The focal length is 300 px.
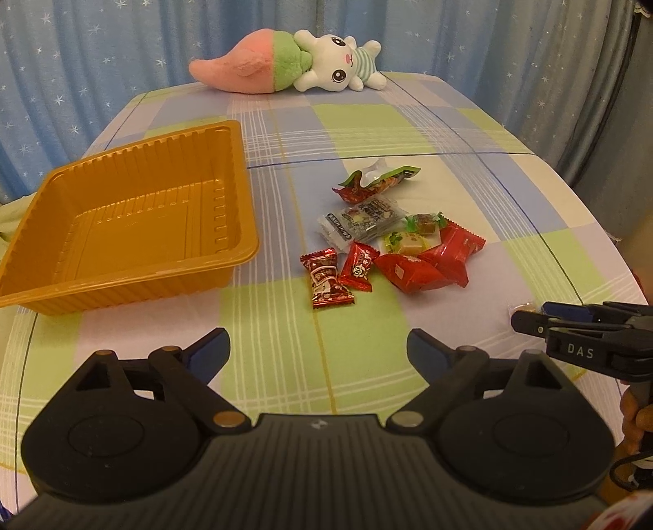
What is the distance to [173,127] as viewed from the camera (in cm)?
44.7

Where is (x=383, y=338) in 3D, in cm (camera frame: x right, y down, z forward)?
(5.1, 6.3, 23.0)

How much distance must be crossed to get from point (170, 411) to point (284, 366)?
0.163m

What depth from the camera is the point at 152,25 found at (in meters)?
0.494

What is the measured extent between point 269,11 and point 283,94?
33.1cm

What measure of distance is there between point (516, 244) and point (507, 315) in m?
0.104

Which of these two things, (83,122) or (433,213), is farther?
(83,122)

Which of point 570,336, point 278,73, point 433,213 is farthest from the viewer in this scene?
point 278,73

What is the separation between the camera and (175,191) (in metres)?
0.336

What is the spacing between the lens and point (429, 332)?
0.233m

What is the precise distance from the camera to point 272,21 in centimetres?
60.1

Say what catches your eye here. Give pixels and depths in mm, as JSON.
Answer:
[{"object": "empty orange plastic tray", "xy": [241, 171], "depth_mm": 255}]

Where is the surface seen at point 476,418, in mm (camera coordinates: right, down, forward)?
(35, 36, 55)

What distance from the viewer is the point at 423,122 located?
471 mm

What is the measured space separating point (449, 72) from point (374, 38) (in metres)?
0.292

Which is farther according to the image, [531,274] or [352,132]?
[352,132]

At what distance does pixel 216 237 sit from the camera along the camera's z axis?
29.1 cm

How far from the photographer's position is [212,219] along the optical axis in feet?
1.005
